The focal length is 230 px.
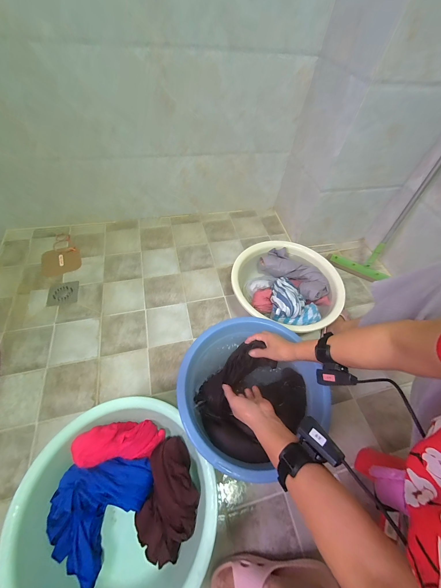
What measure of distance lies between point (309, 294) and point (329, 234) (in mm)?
439

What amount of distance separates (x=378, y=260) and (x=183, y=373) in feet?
3.317

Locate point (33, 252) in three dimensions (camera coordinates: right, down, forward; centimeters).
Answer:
(-82.1, -18.1, 99.9)

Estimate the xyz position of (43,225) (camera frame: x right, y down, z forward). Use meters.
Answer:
(-0.807, -0.313, 1.036)

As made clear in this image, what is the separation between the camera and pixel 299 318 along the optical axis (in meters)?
0.739

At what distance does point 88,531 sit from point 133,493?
0.339 ft

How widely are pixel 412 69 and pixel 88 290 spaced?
1.176m

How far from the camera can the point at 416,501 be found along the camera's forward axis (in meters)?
0.249

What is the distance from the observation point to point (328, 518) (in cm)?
28.4

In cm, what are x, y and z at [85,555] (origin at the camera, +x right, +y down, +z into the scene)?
(-27.6, 53.4, 46.5)

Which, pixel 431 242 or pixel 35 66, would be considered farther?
pixel 431 242

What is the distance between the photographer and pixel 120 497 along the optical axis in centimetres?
50.5

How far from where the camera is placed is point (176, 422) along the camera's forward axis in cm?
54.4

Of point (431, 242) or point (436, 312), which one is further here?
point (431, 242)

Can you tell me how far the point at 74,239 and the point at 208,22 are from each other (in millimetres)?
908

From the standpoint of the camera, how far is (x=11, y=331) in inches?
29.77

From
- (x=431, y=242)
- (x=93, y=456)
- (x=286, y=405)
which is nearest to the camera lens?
(x=93, y=456)

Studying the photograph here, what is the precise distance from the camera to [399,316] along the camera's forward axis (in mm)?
500

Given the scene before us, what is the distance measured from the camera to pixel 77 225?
1.078m

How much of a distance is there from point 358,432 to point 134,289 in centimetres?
87.4

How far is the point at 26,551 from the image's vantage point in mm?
427

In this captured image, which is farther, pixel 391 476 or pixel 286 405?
pixel 286 405

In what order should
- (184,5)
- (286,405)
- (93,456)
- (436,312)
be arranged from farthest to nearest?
(184,5)
(286,405)
(93,456)
(436,312)
